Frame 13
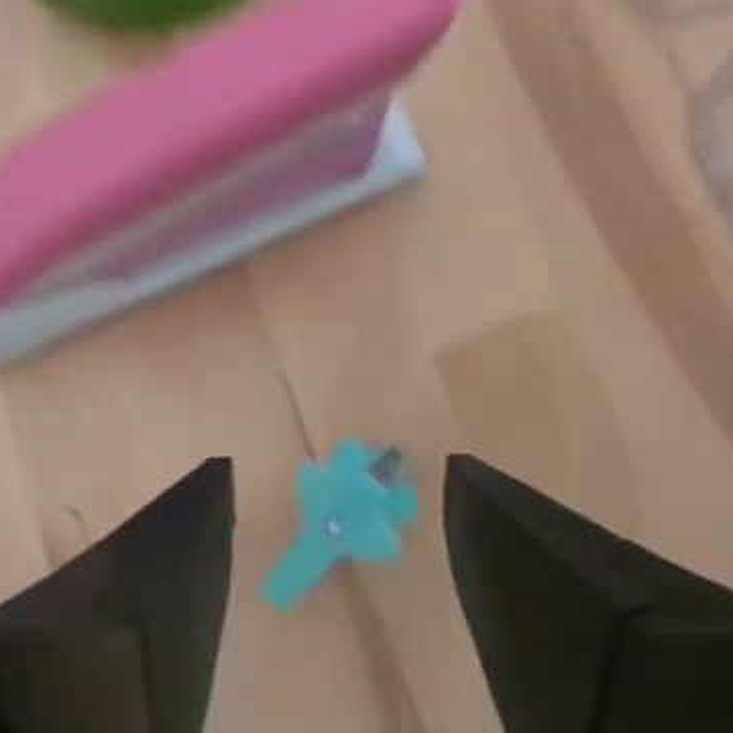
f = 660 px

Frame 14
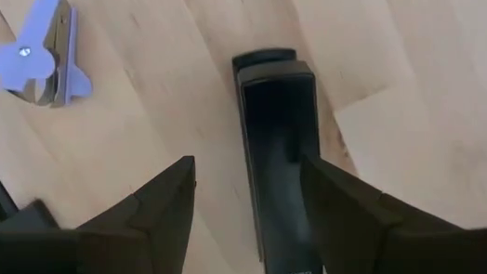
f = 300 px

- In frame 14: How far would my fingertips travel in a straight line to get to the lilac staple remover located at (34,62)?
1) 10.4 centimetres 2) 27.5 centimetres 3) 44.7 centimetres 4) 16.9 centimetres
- 1
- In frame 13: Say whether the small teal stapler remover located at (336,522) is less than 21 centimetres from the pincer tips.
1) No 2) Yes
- 2
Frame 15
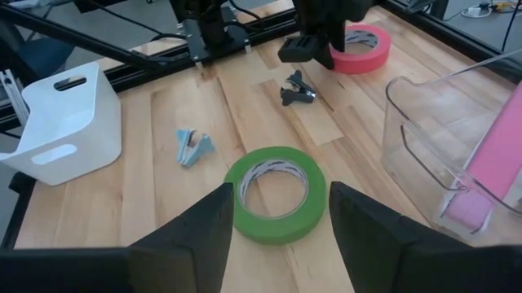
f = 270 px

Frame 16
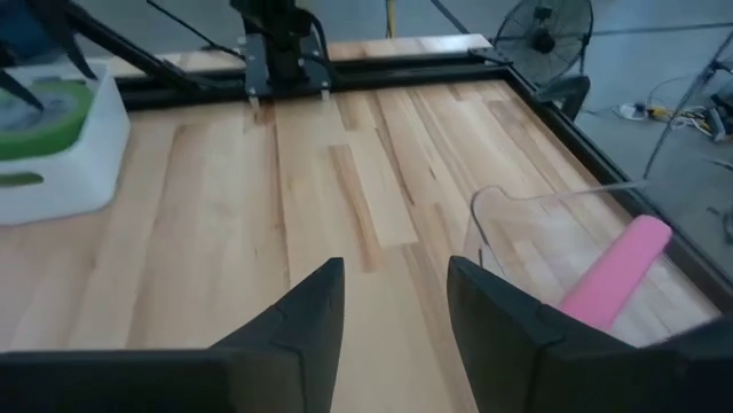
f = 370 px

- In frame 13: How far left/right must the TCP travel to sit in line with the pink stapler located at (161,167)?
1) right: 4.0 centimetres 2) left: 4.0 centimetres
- 2
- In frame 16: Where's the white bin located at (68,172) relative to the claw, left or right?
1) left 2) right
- 1
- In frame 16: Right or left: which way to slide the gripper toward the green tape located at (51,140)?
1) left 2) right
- 1
